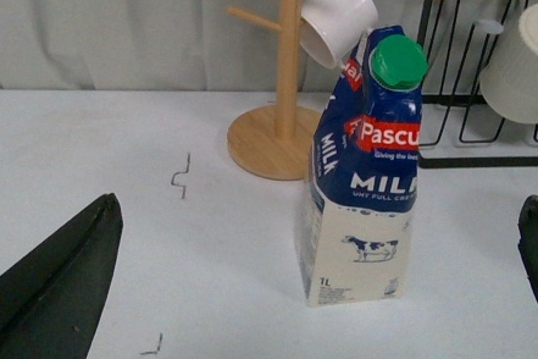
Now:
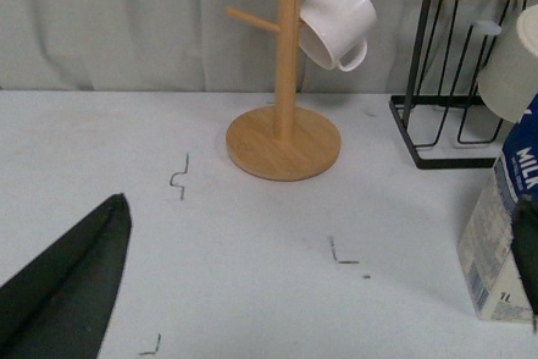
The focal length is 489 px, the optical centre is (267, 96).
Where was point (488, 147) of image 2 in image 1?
[490, 146]
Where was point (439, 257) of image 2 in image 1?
[441, 256]
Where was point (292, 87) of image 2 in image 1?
[293, 86]
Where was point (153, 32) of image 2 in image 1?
[154, 31]
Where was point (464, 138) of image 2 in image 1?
[465, 137]
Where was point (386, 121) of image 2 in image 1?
hidden
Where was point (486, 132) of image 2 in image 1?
[487, 131]
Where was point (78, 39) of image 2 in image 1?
[79, 38]
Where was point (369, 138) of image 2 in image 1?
hidden
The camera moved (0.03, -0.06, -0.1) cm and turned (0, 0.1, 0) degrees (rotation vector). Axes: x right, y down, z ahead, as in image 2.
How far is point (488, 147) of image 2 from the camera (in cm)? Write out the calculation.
Match in image 1: (490, 146)
Lens distortion: small
Corrected for the turn = (490, 146) rotated by (0, -0.1, 0) degrees = (489, 146)
Disparity in x = 489 - 488 = 1 px, too small to triangulate
Estimated depth: about 54.0 cm
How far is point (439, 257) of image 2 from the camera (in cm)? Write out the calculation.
Match in image 1: (441, 256)
Lens distortion: small
Corrected for the turn = (441, 256) rotated by (0, -0.1, 0) degrees = (440, 256)
Disparity in x = 440 - 439 = 1 px, too small to triangulate
Estimated depth: about 41.1 cm
